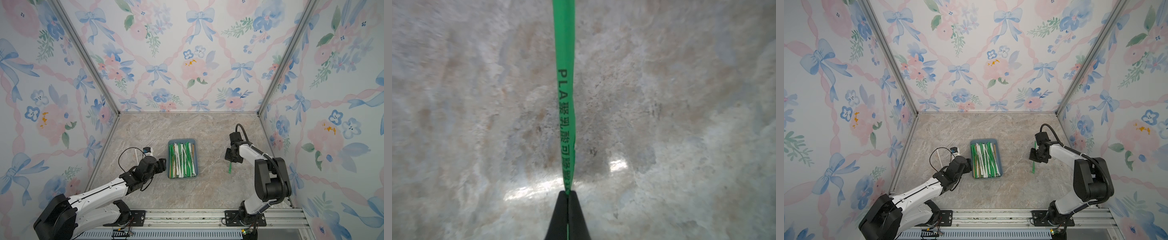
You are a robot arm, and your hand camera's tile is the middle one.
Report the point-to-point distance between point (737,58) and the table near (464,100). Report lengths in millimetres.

186

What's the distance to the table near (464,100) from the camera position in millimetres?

97

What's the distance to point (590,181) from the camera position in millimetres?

113

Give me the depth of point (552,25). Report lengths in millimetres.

90

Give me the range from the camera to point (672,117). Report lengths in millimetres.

105

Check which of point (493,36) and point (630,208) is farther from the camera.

point (630,208)

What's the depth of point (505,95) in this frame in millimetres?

97

